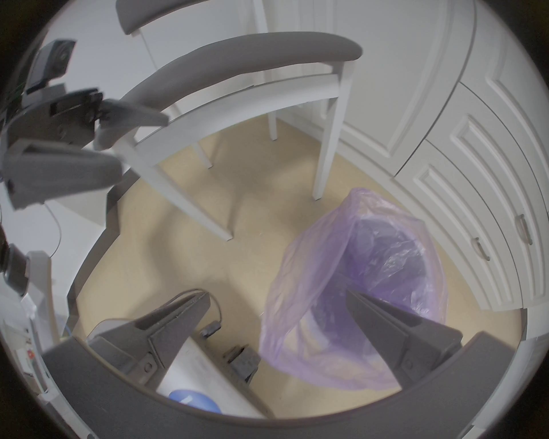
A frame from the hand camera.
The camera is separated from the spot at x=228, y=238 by 47.5 cm.
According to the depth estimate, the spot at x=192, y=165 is 65.3 cm from the camera.
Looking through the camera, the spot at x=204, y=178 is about 60.8 cm away.
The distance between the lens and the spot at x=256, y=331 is 37.0 cm.
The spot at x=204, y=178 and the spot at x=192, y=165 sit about 13.7 cm from each other.
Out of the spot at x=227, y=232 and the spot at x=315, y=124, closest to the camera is the spot at x=227, y=232.
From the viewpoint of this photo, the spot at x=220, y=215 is 53.0 cm away.
